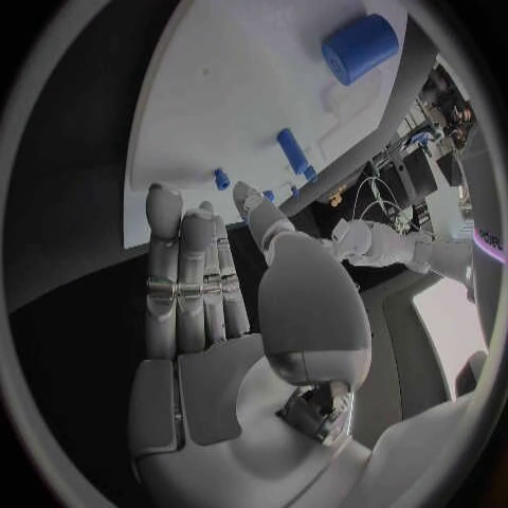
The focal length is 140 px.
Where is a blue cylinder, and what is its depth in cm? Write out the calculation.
Pixel: (296, 159)
Edges: (281, 130), (303, 171)
Apparent size = sqrt((303 - 281)^2 + (171 - 130)^2) = 47 px
Real size ≈ 4.1 cm
Depth = focal length * real size / apparent size = 140 * 4.1 / 47 = 12.2 cm
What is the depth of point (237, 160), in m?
0.136
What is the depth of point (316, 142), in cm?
18.4
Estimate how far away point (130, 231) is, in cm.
13.9
